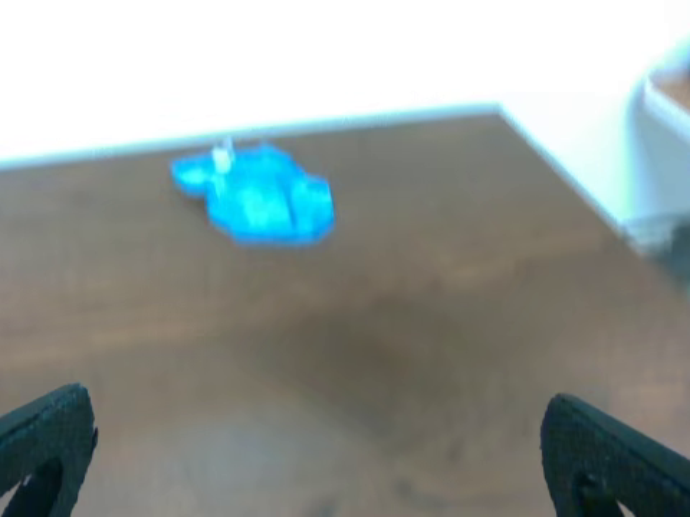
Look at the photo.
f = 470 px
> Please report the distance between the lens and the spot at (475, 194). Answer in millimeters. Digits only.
652
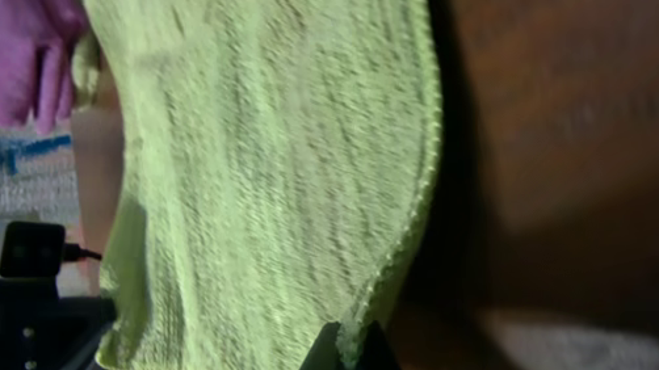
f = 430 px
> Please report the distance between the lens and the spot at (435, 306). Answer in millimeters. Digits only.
91
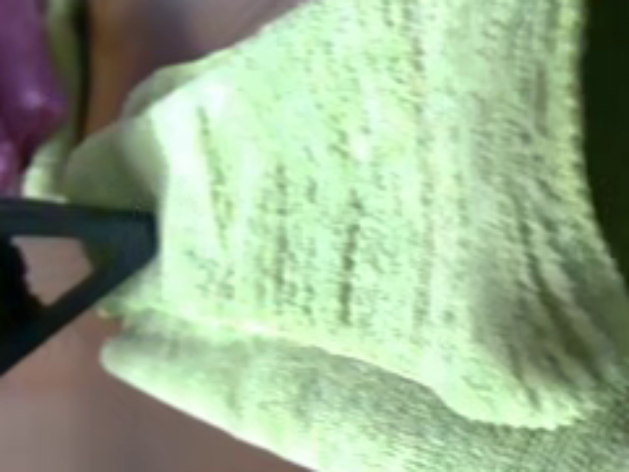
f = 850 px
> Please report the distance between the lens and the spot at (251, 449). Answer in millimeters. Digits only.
256
